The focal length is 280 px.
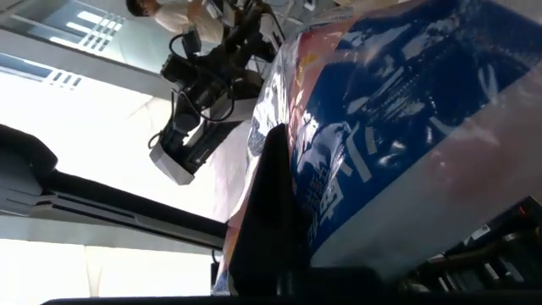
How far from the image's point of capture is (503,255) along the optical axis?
32.44 inches

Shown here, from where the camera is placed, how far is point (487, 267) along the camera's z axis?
2.705 feet

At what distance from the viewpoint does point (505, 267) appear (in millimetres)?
804

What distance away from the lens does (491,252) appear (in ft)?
2.760

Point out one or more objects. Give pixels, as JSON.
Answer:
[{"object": "packet", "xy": [406, 127]}]

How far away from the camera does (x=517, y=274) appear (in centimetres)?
77.5
